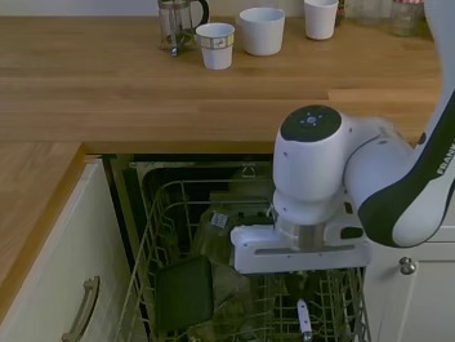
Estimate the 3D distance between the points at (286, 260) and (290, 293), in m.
0.09
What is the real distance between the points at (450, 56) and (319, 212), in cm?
24.5
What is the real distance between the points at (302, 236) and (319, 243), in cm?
2.8
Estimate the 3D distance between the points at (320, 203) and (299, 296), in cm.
22.5
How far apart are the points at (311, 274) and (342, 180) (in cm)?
19.2
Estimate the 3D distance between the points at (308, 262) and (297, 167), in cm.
19.4
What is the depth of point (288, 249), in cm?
71.7
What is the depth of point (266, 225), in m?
0.70
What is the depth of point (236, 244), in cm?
70.1
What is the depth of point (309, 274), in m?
0.76
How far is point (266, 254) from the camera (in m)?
0.72
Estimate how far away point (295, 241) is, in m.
0.67
